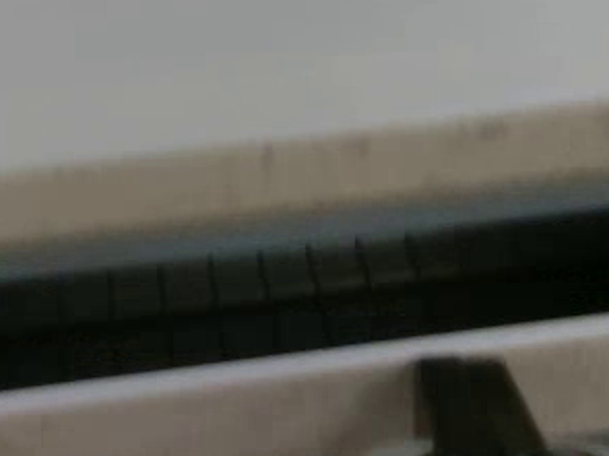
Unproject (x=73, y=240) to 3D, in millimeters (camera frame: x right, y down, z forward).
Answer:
(-42, 2, 226)

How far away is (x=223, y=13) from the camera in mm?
254

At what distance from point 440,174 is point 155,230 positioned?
0.175ft

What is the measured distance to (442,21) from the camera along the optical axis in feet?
0.819

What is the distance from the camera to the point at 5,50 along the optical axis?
0.246 meters

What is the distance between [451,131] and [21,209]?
0.257 ft

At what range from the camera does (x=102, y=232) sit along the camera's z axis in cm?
22.6

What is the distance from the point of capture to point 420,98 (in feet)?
0.756

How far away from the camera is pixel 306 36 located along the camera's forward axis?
24.7 centimetres

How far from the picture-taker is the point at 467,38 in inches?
9.65

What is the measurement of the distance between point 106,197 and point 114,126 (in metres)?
0.013

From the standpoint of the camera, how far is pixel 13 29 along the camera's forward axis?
9.90 inches

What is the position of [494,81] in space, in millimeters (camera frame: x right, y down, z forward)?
(35, -27, 234)

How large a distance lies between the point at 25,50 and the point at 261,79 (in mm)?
49

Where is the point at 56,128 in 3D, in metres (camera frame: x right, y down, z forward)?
(-0.045, -0.018, 0.225)

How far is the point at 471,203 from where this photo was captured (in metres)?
0.237

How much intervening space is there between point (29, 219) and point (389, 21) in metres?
0.083
